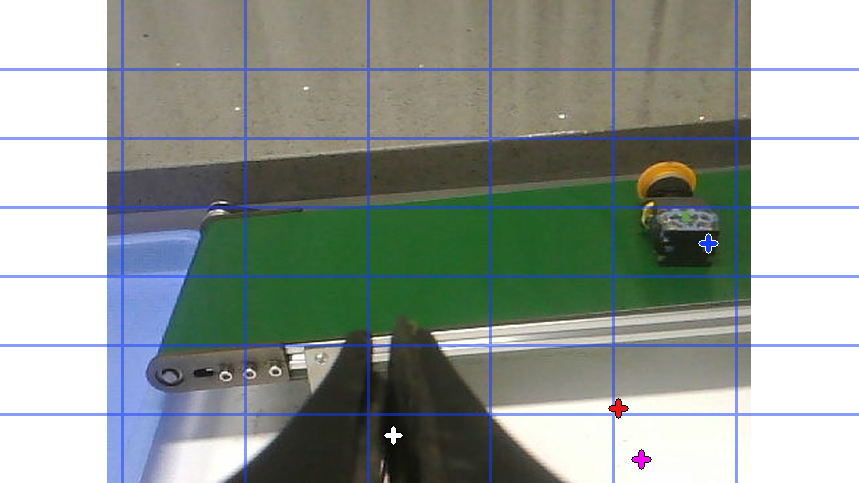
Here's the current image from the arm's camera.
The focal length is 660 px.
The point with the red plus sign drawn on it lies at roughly four hundred twenty-six millimetres from the camera.
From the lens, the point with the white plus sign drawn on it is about one hundred ten millimetres away.
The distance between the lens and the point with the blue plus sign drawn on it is four hundred eighteen millimetres.
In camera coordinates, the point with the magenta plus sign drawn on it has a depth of three hundred ninety-three millimetres.
